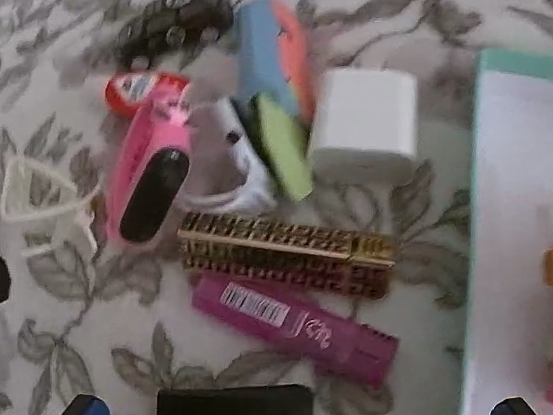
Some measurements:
### In image coordinates where x increases rightward, what sign, negative or positive, does the horizontal displacement from the pink watch to the white cube charger have?
positive

### From the camera's view, which side of the purple tube faces away from the pink watch, right or left, so a sideways reach there won't hit the pink watch?
right

### If the purple tube is dragged toward the black toy car, which side of the purple tube leads, left or right?
left

### If this photo were mirrored by mistake, on which side of the white cube charger would the black toy car appear, left or right?
right

### If y increases upward from the bottom of the image, is the y of the pink watch minus the y of the gold comb positive or negative?
positive

